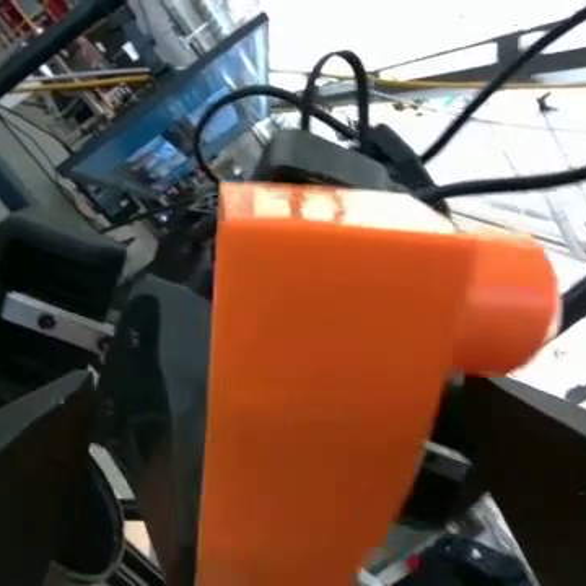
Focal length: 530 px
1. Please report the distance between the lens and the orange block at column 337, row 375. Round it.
9 cm.
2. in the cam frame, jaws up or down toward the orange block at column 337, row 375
Up.
